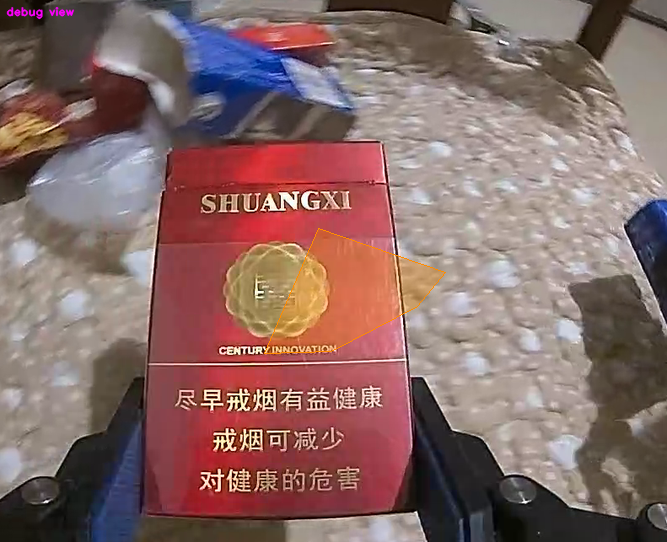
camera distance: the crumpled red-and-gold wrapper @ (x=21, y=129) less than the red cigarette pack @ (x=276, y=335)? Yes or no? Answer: no
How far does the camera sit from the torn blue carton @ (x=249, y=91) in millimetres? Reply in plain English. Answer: 221mm from the camera.
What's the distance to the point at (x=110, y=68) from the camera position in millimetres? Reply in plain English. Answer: Looks like 217mm.
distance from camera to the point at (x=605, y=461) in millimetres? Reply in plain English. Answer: It's roughly 207mm from the lens.
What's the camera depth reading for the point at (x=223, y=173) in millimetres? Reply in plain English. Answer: The point at (x=223, y=173) sits about 118mm away.
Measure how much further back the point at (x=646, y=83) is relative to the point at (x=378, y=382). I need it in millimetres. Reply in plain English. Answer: Estimated 1290mm.
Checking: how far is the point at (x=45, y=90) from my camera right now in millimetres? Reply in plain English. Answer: 262mm.
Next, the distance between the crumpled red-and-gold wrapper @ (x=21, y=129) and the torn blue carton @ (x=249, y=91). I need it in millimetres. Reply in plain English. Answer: It comes to 113mm.
